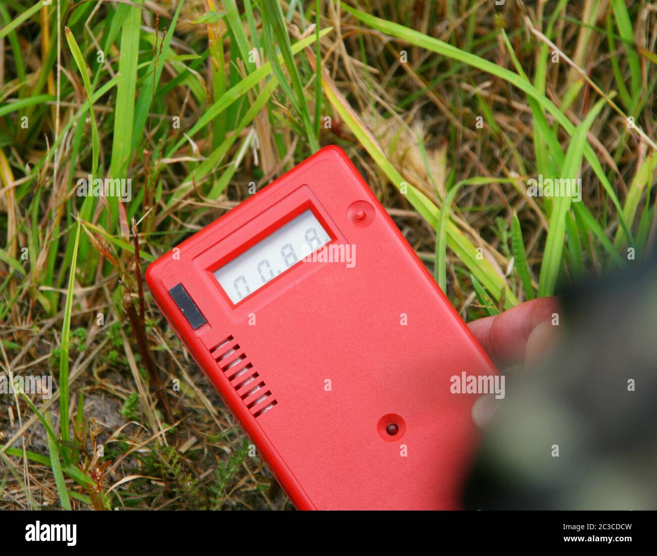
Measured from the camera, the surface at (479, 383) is thirty-three centimetres away.
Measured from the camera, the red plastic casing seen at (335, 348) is thirty-three centimetres away.
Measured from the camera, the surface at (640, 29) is forty-one centimetres away.
